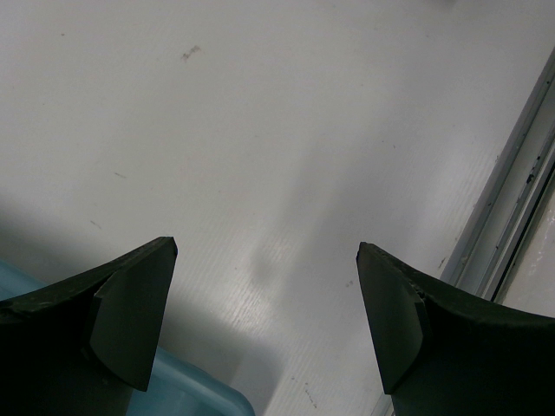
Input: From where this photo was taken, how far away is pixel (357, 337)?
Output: 36.6 centimeters
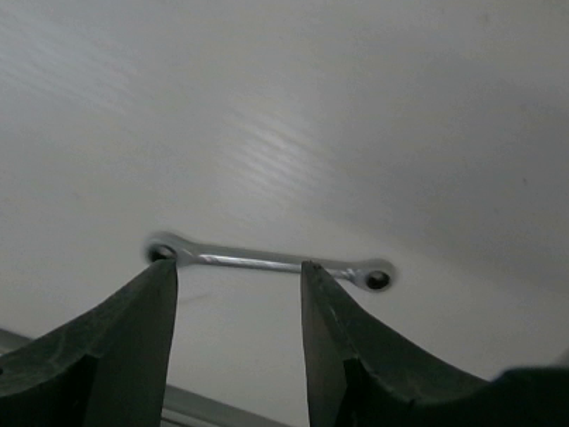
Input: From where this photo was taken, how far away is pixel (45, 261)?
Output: 31.1 centimeters
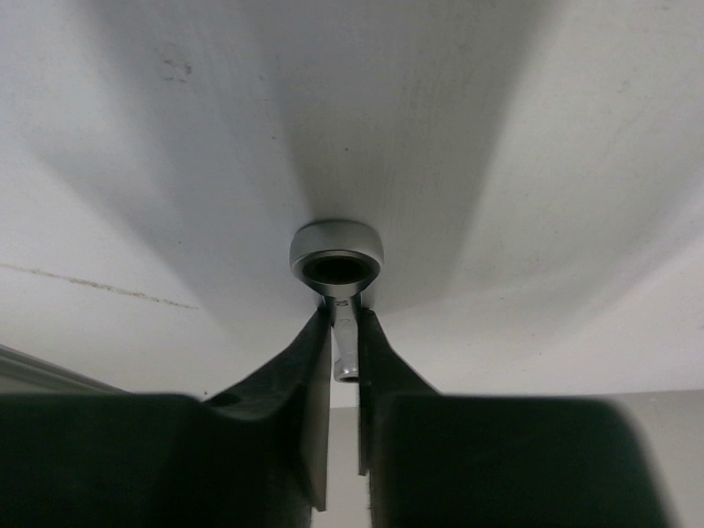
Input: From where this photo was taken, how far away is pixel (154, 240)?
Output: 10.0 centimeters
